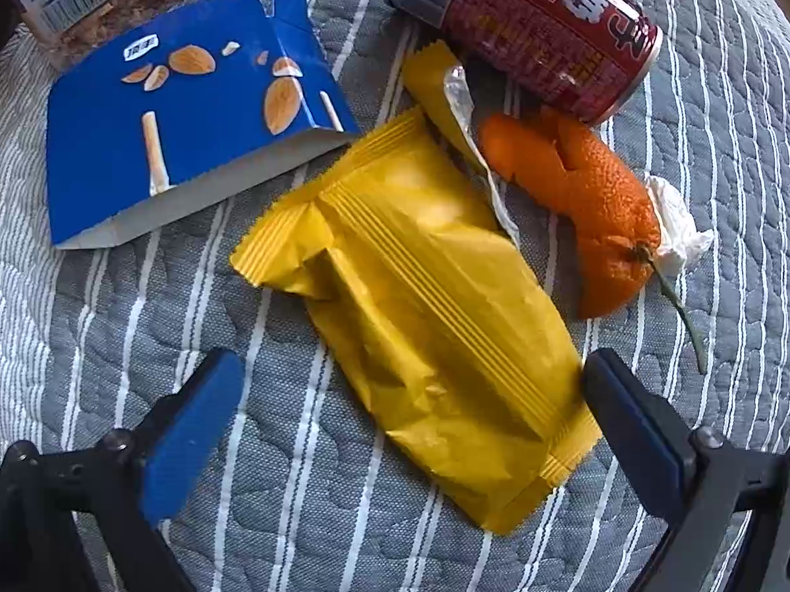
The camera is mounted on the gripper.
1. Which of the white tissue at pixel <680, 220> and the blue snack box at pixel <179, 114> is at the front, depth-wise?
the blue snack box
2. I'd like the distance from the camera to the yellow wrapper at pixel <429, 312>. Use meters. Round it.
0.10 m
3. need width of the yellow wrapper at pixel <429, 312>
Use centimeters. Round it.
6 cm
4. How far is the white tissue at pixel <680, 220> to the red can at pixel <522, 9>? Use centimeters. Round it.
9 cm
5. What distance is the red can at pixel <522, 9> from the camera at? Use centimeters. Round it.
10 cm
